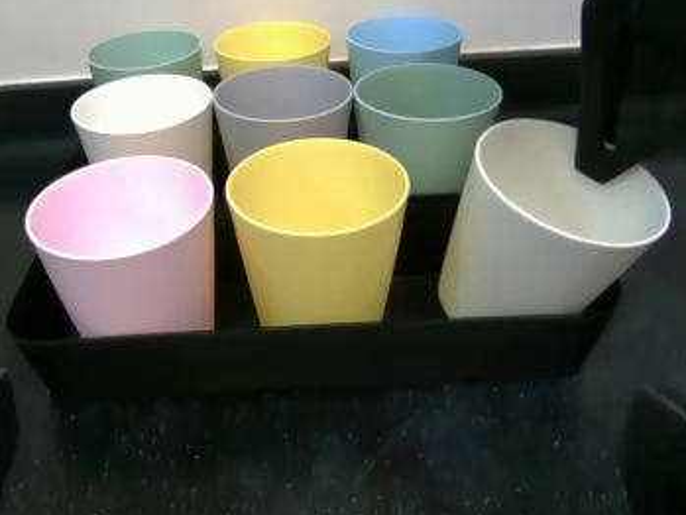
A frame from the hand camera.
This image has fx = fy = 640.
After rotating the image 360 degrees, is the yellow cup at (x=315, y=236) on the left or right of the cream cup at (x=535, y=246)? left
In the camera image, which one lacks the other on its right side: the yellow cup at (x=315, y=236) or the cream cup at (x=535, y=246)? the cream cup
